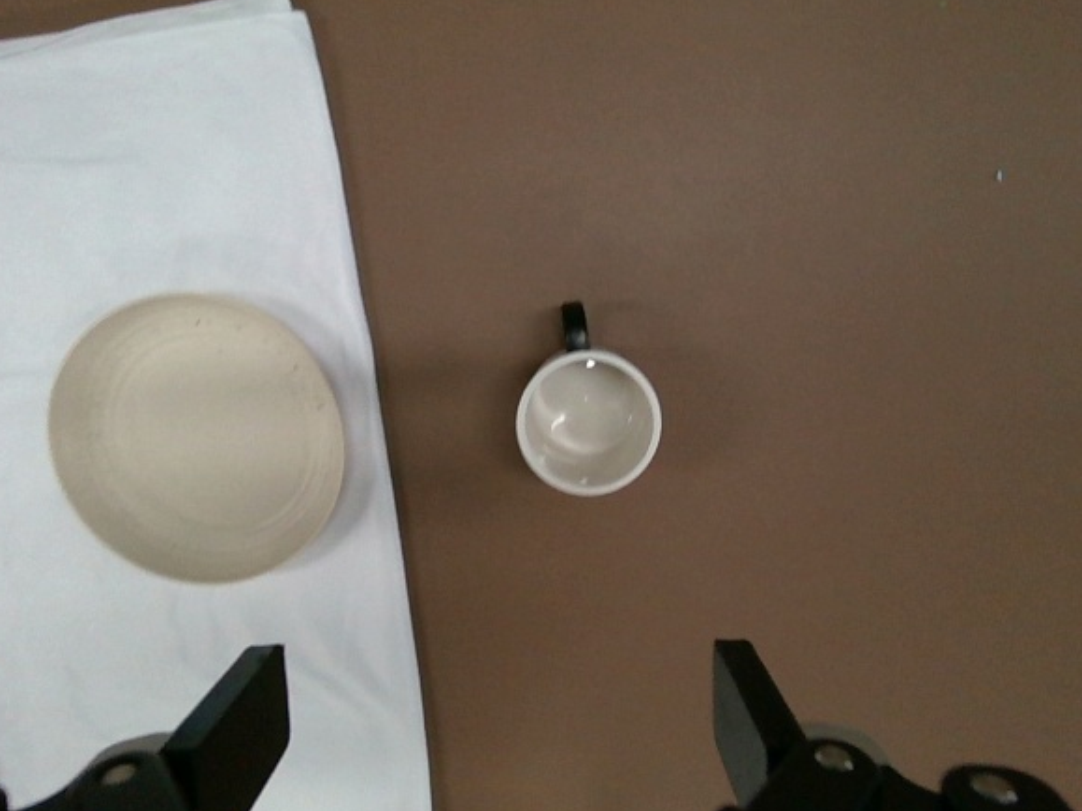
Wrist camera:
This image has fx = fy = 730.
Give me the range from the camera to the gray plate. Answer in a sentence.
That's 56.3 cm.

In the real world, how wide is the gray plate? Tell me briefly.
22.0 cm

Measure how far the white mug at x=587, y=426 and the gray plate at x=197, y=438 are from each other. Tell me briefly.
roughly 30.5 cm

